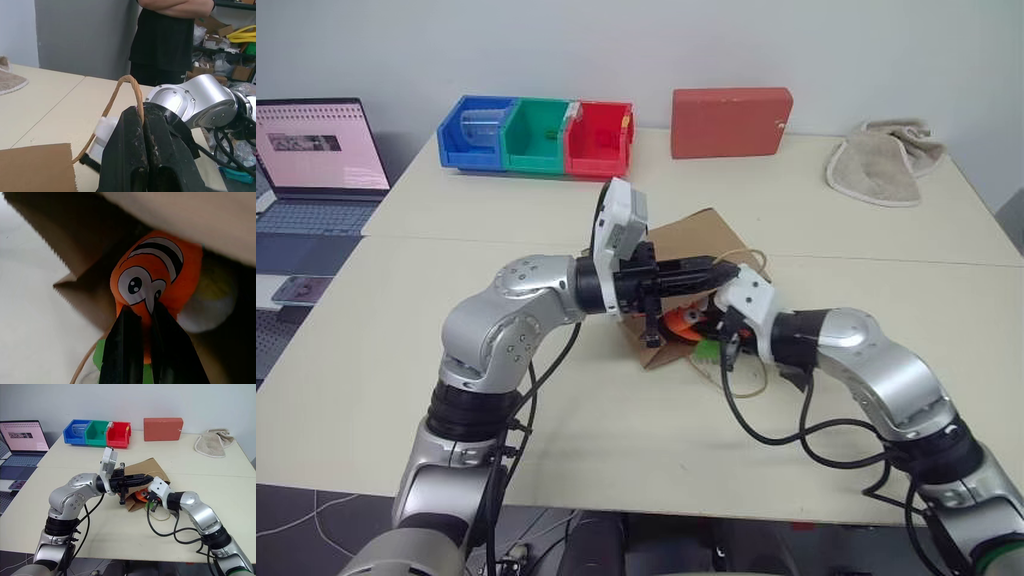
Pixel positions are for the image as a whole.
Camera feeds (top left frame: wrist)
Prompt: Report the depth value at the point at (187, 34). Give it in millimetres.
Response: 885 millimetres.

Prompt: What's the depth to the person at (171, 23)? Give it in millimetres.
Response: 858 millimetres.

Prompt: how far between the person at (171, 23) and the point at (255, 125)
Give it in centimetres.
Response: 72 centimetres.

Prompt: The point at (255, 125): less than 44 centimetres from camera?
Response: Yes.

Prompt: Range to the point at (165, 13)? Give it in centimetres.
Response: 84 centimetres.

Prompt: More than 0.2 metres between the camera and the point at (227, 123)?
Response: Yes.

